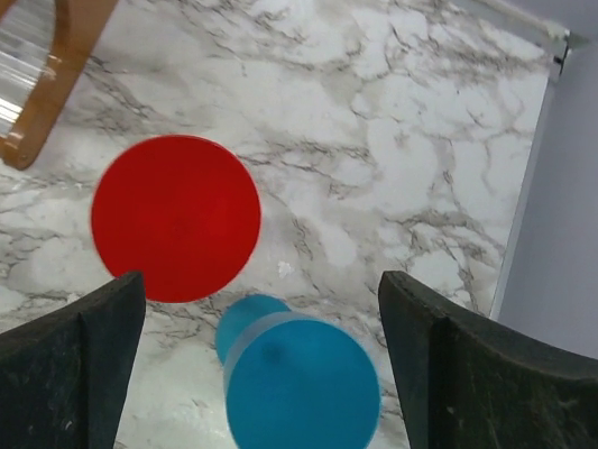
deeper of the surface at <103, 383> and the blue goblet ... blue goblet
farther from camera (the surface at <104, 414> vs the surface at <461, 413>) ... surface at <104, 414>
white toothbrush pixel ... Can't see any white toothbrush.
